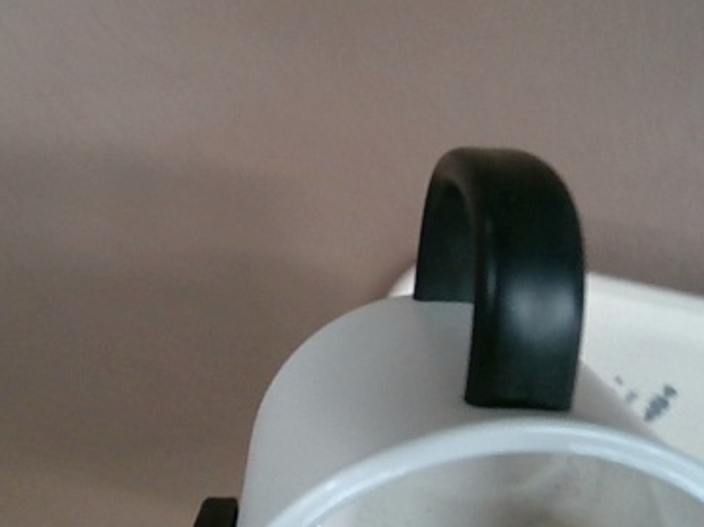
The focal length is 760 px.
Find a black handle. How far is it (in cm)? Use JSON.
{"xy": [502, 236], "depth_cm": 11.1}
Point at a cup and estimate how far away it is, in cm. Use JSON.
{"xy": [489, 485], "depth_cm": 18.5}
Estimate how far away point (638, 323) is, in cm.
28.3
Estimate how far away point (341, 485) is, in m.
0.106
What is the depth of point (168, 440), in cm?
31.6
